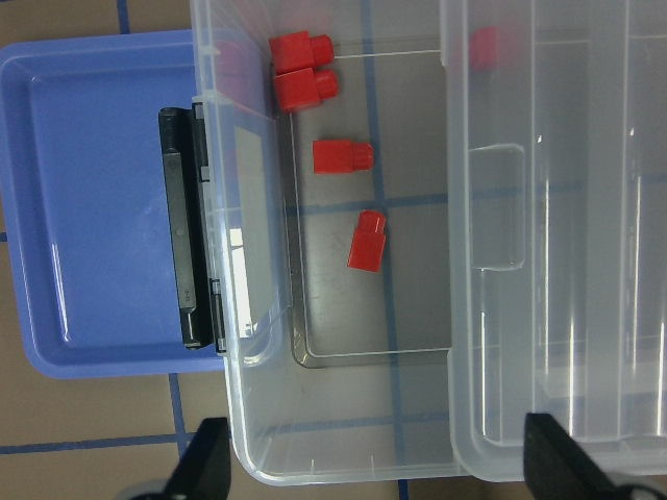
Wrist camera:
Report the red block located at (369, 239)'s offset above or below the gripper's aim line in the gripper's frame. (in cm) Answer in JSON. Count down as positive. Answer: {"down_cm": -3.5}
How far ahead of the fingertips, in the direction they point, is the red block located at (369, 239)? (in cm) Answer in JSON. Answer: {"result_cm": 31.4}
